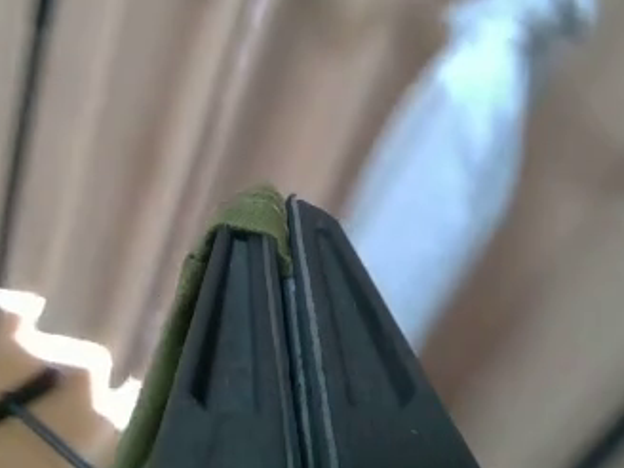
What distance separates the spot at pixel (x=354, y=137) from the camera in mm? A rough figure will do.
901
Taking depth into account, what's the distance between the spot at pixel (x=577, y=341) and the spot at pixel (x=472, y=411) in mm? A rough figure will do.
188
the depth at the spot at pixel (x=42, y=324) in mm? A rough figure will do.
1217
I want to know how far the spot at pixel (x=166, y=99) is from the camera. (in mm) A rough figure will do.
990
